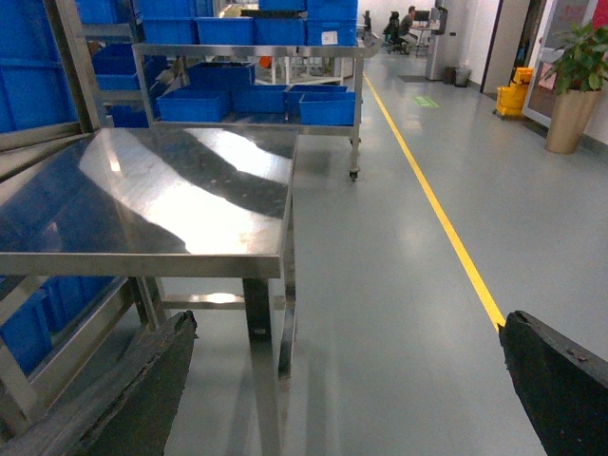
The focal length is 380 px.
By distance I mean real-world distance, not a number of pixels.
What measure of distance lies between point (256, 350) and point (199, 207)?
0.828 feet

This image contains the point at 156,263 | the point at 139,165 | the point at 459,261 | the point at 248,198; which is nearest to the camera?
the point at 156,263

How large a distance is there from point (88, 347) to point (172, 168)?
0.667m

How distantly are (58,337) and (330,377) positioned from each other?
82.4 centimetres

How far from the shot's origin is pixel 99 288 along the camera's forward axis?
4.162 feet

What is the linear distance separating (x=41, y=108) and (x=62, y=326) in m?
0.590

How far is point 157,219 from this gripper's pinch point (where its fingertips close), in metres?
0.560

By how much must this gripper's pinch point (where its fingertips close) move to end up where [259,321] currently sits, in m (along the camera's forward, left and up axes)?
(0.477, 0.086, -0.107)

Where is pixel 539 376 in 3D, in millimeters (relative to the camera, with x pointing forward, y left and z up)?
(86, -51, -32)

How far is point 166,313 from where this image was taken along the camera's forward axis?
4.535ft

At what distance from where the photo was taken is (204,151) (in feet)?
2.922

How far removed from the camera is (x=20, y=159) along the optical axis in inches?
30.90

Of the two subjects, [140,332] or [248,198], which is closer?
[248,198]

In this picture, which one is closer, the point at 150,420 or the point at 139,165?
the point at 150,420

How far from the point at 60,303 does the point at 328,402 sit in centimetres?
84.4

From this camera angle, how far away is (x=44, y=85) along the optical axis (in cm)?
94.3

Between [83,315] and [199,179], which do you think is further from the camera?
[83,315]

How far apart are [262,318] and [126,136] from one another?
0.702 m

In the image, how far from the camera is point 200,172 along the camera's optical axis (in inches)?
30.47

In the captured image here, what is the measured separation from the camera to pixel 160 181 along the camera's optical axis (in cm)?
73.3

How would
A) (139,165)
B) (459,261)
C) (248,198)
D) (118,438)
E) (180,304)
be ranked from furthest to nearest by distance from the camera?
(459,261), (180,304), (139,165), (248,198), (118,438)

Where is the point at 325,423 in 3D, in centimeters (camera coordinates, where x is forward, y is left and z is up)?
(114.9, -4.3, -56.6)

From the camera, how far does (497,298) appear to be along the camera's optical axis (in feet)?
5.453

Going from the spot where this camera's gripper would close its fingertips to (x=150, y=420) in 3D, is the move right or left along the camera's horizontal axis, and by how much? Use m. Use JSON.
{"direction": "left", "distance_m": 0.042}

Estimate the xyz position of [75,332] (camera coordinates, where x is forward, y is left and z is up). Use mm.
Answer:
(1061, 657, -269)

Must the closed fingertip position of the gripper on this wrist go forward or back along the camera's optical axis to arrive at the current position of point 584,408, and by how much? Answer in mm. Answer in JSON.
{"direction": "back", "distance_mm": 26}

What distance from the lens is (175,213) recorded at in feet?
2.031
